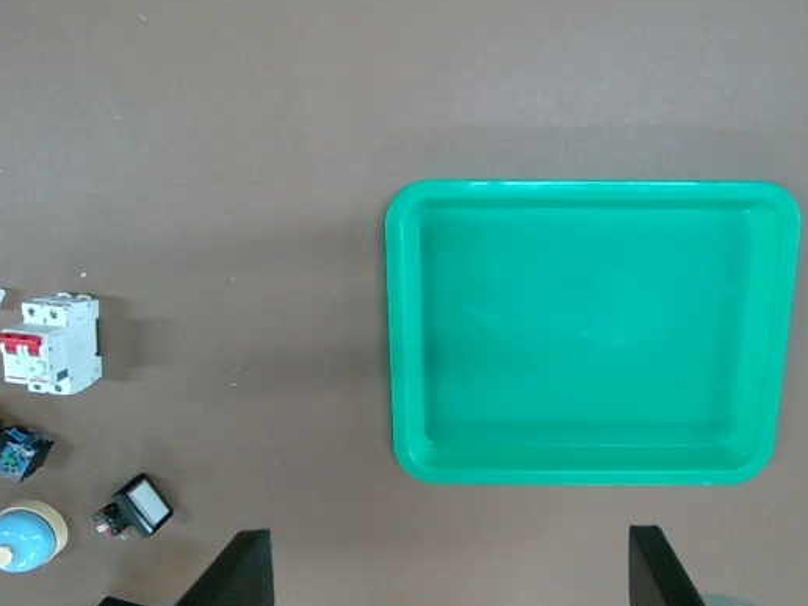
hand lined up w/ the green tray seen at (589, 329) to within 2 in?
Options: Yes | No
No
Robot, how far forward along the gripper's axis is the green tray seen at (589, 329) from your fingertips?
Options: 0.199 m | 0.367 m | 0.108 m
0.367 m
